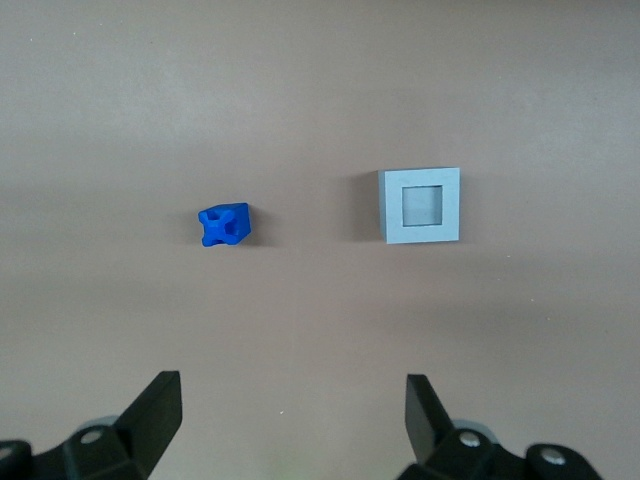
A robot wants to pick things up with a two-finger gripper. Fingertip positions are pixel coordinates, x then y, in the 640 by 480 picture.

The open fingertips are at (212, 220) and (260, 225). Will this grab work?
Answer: No

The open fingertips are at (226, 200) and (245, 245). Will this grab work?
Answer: Yes

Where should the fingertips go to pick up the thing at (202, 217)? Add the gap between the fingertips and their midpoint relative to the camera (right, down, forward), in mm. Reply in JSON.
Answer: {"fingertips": [[217, 196], [236, 253]], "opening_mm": 80, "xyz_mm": [-127, -20, 502]}

